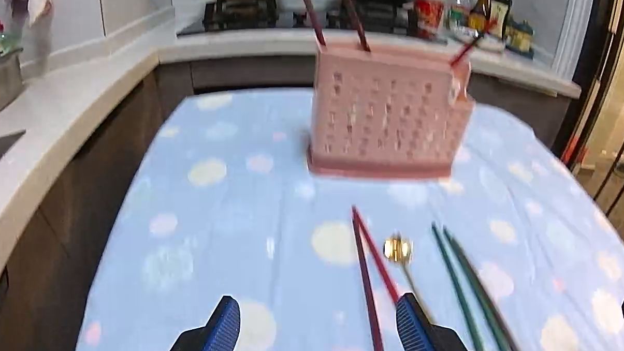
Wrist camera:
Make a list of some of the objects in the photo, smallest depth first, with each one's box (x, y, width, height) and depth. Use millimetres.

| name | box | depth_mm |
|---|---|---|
| gold spoon | [383, 233, 52, 91] | 282 |
| pink plastic utensil holder | [308, 39, 166, 140] | 313 |

